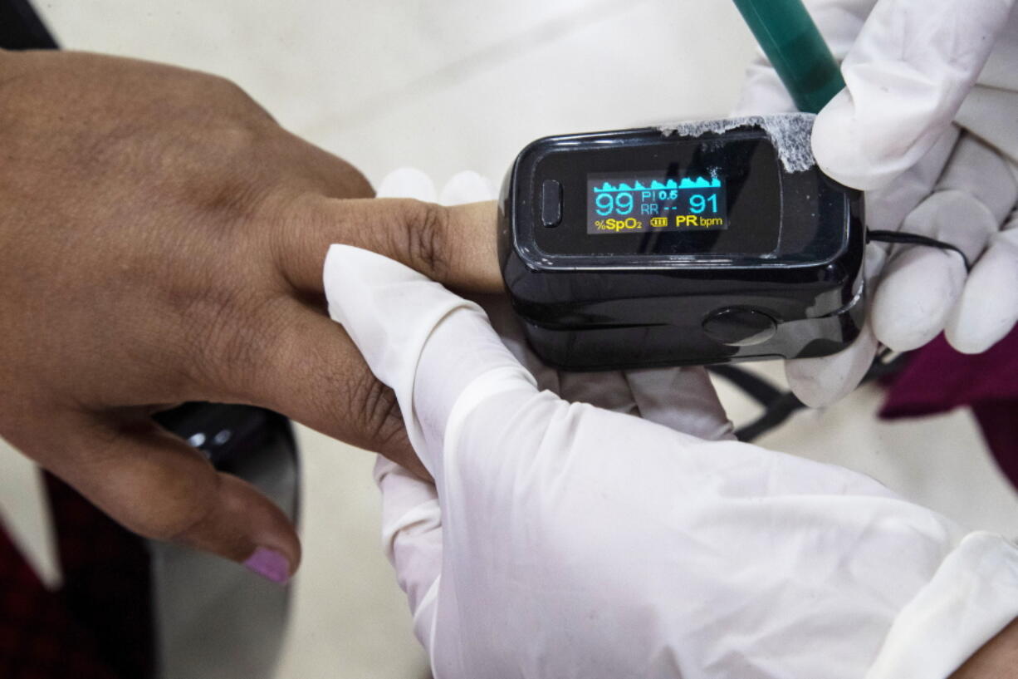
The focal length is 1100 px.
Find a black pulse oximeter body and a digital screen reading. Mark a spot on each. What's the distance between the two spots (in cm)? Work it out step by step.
Black pulse oximeter body: at (679, 251), depth ≈ 17.7 cm
Digital screen reading: at (654, 203), depth ≈ 18.0 cm
Gap in the image plane ≈ 0.9 cm
Depth gap = 18.0 - 17.7 = 0.3 cm
Total distance = √(gap in the image plane² + depth gap²) = √(0.9² + 0.3²) = 0.9 cm
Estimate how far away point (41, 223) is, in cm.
21.3
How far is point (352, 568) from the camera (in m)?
0.265
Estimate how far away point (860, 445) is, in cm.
26.8
